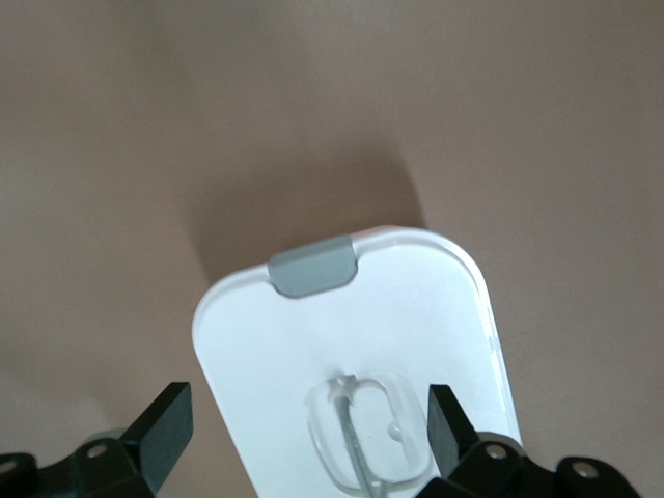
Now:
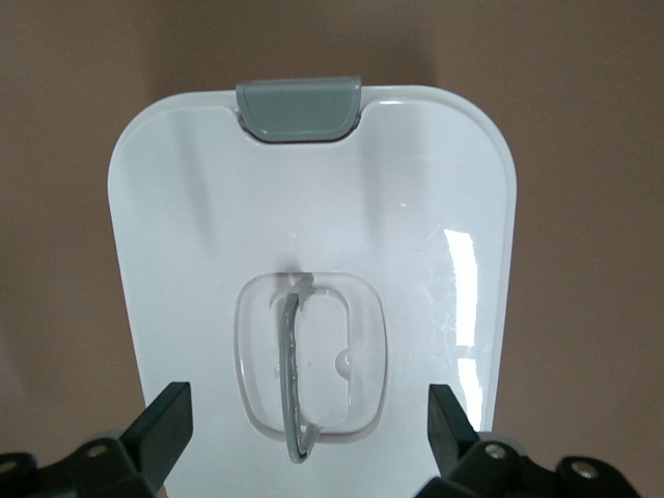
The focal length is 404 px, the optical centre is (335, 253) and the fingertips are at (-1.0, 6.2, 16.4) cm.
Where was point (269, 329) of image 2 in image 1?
[332, 418]
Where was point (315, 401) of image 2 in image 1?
[381, 462]
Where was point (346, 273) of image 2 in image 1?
[377, 369]
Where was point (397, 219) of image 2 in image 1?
[402, 325]
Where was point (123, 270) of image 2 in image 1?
[219, 402]
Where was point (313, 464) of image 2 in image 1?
out of view
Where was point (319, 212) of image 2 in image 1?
[346, 333]
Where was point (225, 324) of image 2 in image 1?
[300, 421]
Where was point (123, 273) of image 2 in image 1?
[219, 404]
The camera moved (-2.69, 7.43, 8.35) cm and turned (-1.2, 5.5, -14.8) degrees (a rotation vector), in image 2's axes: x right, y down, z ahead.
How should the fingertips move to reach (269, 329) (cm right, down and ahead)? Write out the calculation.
Match in image 1: (332, 418)
Lens distortion: small
Corrected for the turn = (332, 418) rotated by (1.2, -5.5, 14.8) degrees = (252, 399)
Disparity in y = 399 − 329 = 70 px
Pixels from centre = 399 − 253 = 146 px
Depth = (focal length × move down − pixels from centre × move ahead) ÷ disparity = (404 × 7.43 − 146 × 8.35) ÷ 70 = (3001.72 − 1219.1) ÷ 70 = 1782.62 ÷ 70 = 25.5 cm
Right of the camera = (x − centre x) × depth ÷ focal length = (269 − 335) × 25.5 ÷ 404 = -4.2 cm
Down from the camera = (y − centre y) × depth ÷ focal length = (329 − 253) × 25.5 ÷ 404 = 4.8 cm
Offset = (right, down, depth) − fingertips = (-4.2, 4.8, 25.5) − (-1.0, 6.2, 16.4) = (-3.2, -1.4, 9.1) cm
Between the fingers? no
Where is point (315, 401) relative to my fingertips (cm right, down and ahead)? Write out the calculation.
Match in image 1: (381, 462)
Lens distortion: small
Corrected for the turn = (381, 462) rotated by (1.2, -5.5, 14.8) degrees = (289, 451)
Disparity in y = 451 − 401 = 50 px
Pixels from centre = 451 − 253 = 198 px
Depth = (focal length × move down − pixels from centre × move ahead) ÷ disparity = (404 × 7.43 − 198 × 8.35) ÷ 50 = (3001.72 − 1653.3) ÷ 50 = 1348.42 ÷ 50 = 27.0 cm
Right of the camera = (x − centre x) × depth ÷ focal length = (315 − 335) × 27.0 ÷ 404 = -1.3 cm
Down from the camera = (y − centre y) × depth ÷ focal length = (401 − 253) × 27.0 ÷ 404 = 9.9 cm
Offset = (right, down, depth) − fingertips = (-1.3, 9.9, 27.0) − (-1.0, 6.2, 16.4) = (-0.3, 3.7, 10.6) cm
Between the fingers? no
